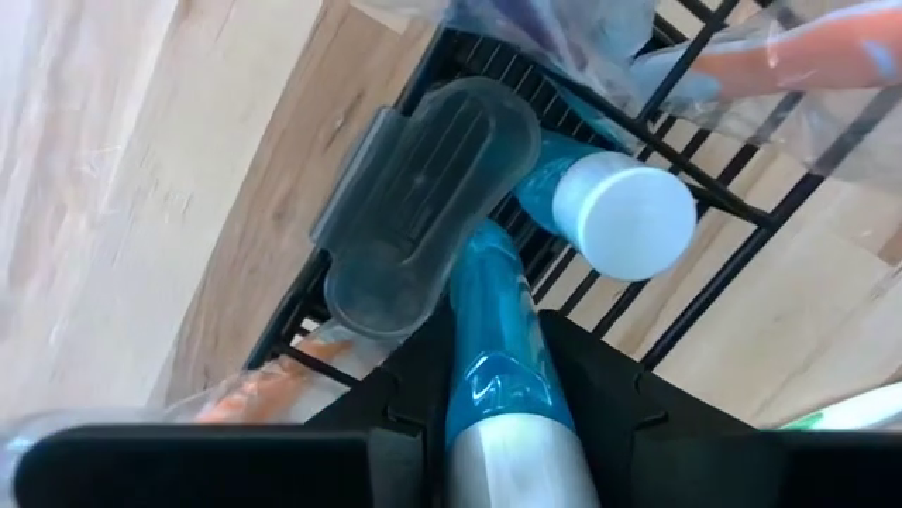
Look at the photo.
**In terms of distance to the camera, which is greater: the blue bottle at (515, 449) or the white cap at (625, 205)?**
The white cap is deeper.

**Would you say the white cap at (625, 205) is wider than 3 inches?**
No

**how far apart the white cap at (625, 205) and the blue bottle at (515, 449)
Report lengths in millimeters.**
Somewhere around 48 millimeters.

